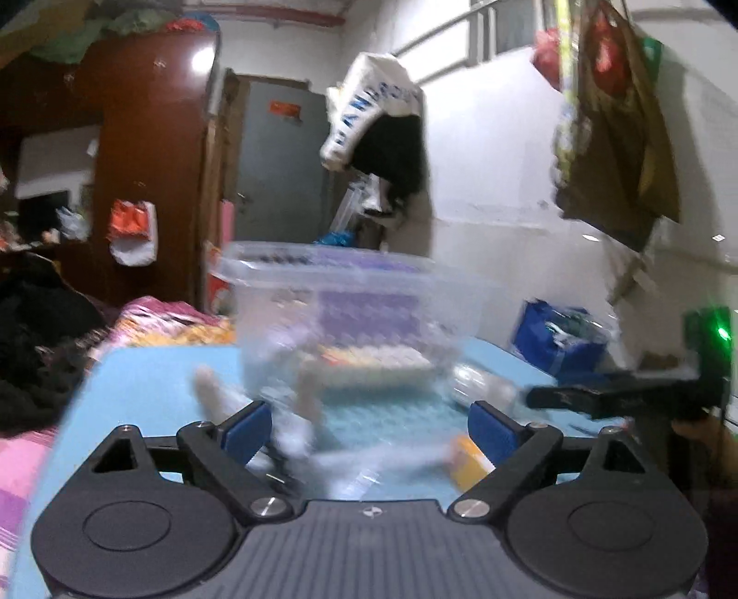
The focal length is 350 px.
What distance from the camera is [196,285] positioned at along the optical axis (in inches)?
92.44

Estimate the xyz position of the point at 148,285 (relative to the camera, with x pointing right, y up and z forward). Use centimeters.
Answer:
(-155.4, 30.0, 206.4)

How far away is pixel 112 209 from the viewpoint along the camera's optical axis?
1790 mm

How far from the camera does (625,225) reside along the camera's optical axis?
54.0cm

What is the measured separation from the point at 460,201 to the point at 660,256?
816 mm

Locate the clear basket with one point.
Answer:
(332, 276)

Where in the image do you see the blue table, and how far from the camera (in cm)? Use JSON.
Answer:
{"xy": [152, 368], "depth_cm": 32.6}

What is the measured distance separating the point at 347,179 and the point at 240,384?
2.51m

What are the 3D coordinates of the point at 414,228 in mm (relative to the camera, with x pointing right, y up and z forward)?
(215, 466, 1548)

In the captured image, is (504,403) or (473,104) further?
(473,104)

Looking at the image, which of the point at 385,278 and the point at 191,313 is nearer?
the point at 385,278

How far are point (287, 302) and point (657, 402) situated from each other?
0.987ft

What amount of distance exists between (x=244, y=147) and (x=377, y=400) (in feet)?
8.71

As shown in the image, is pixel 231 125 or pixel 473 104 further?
pixel 231 125

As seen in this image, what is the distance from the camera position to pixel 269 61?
227.7 centimetres

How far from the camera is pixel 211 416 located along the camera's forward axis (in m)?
0.22

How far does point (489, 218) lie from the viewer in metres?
1.12

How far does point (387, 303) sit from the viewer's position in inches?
11.95

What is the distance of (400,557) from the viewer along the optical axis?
46 millimetres
